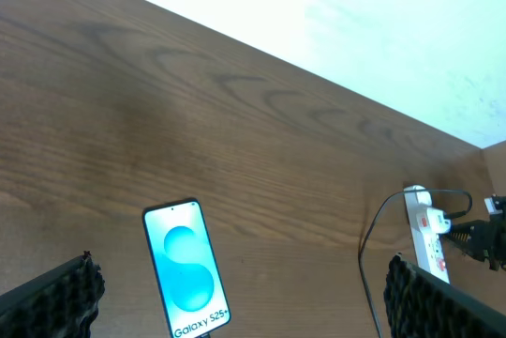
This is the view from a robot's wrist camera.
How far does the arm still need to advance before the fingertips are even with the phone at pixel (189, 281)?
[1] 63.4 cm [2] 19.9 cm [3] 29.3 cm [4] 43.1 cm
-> 2
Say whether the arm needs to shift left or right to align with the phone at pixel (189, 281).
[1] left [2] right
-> 1
